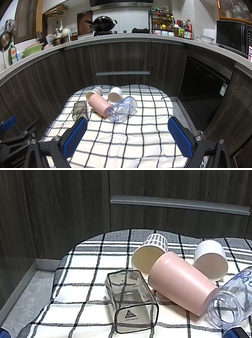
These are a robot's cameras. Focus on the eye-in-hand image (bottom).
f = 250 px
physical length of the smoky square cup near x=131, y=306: 10.5 centimetres
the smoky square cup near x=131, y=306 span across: 6.7 centimetres
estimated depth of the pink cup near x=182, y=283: 39.9 centimetres
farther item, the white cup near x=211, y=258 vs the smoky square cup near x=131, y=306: The white cup
